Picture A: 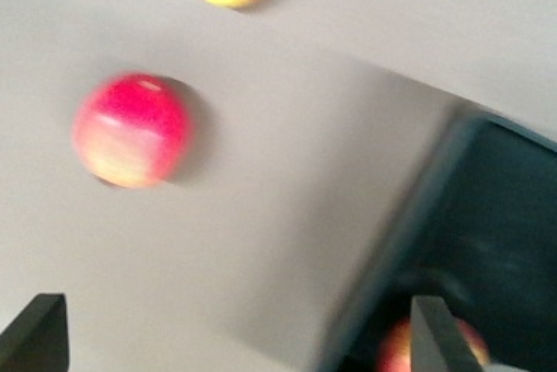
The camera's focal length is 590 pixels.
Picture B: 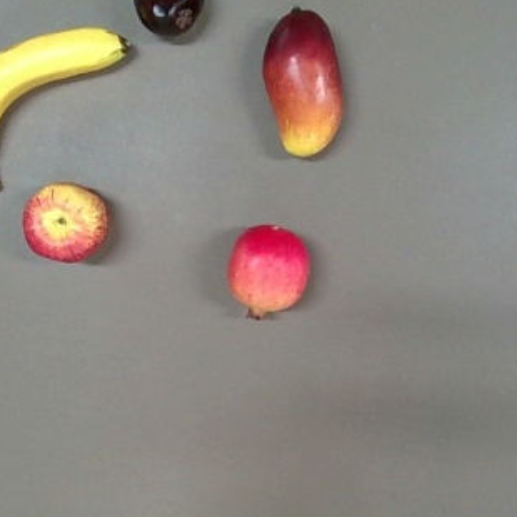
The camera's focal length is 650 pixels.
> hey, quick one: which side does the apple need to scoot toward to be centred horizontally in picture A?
right
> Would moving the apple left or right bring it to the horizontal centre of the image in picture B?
right
